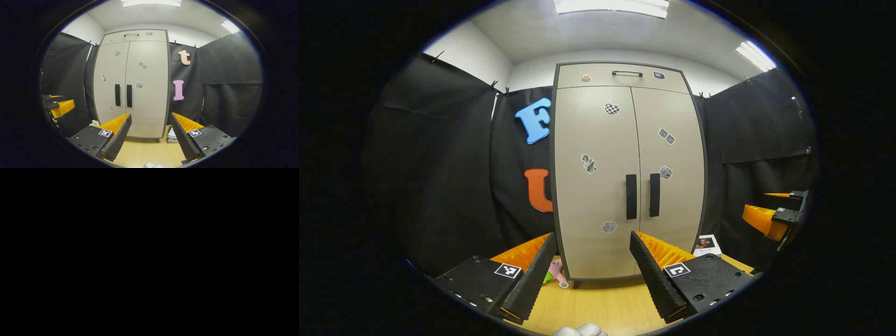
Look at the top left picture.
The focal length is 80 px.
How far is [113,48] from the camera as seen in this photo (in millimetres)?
422

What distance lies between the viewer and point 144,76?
1.408 feet

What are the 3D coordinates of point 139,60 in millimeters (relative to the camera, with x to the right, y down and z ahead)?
(-66, -174, 426)

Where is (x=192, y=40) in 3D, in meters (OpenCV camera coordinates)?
(0.805, -0.988, 1.017)

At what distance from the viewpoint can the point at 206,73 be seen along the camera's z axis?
0.904 m

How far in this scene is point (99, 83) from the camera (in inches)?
16.74

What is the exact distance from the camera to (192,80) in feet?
3.268

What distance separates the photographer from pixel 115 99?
403 millimetres

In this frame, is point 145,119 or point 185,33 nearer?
point 145,119

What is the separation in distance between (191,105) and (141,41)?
1.121m

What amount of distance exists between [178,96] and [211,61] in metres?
0.797

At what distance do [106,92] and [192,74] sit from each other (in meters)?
1.099

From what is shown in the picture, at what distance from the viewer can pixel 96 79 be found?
1.386ft

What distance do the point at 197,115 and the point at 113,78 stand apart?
4.351ft

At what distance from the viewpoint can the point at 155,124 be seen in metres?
0.452

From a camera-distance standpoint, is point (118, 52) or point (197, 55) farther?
point (197, 55)

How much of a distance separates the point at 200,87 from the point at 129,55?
43.32 inches

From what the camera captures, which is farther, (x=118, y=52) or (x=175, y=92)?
(x=175, y=92)

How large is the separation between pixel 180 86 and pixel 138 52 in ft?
2.521

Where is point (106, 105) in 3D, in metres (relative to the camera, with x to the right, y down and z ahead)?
(-0.298, 0.148, 0.438)

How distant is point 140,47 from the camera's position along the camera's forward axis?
427 mm
